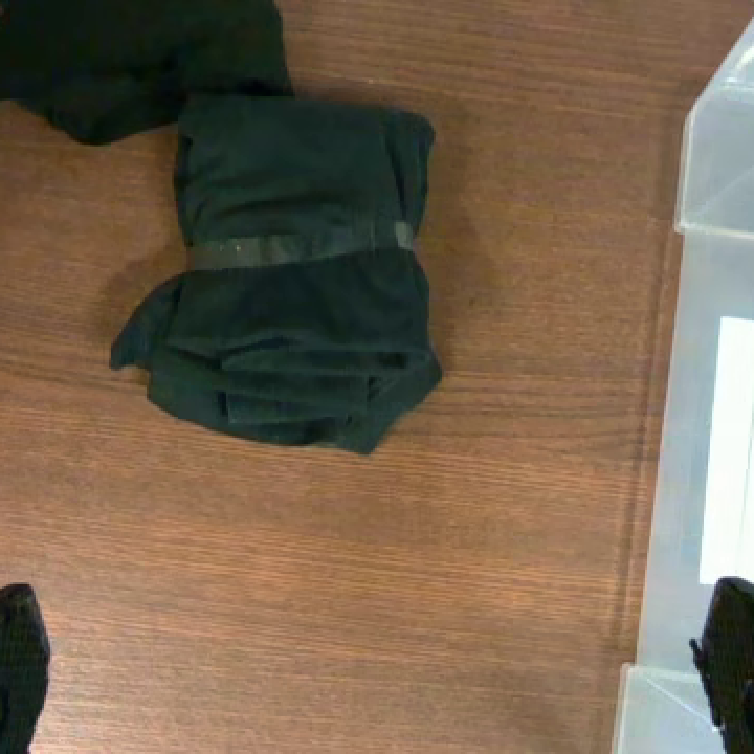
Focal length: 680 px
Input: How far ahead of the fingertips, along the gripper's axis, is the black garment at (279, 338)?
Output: Something like 19.3 centimeters.
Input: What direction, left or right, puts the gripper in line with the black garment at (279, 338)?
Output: Left!
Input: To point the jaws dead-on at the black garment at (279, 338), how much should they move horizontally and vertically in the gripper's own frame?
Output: Move the gripper 4.2 centimeters to the left and 3.8 centimeters down.
